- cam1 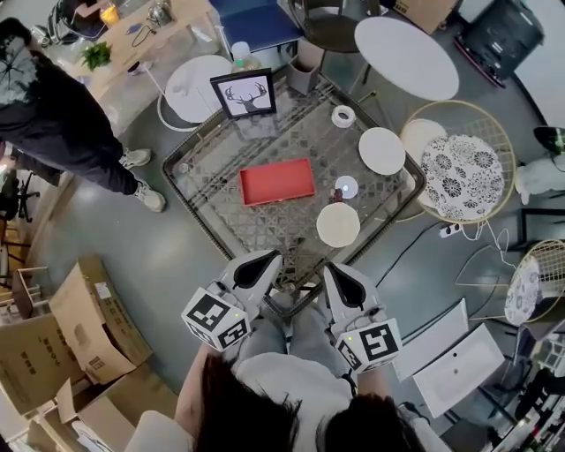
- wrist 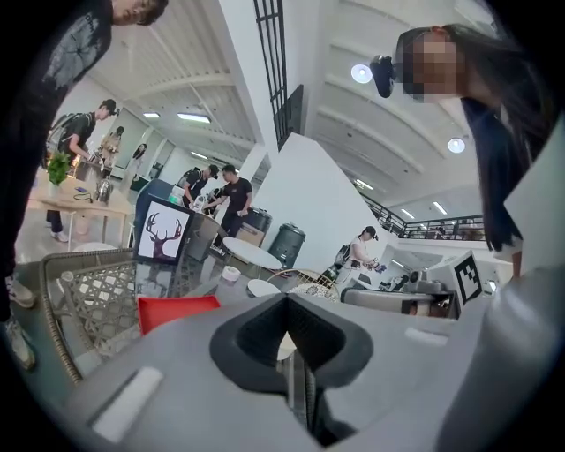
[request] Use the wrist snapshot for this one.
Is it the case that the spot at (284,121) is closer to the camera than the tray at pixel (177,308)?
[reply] No
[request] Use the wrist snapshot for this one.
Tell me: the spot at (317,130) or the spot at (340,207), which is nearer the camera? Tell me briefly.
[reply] Should be the spot at (340,207).
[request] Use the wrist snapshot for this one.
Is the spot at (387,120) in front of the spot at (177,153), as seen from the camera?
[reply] Yes
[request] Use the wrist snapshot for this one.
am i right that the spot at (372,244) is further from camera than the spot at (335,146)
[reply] No
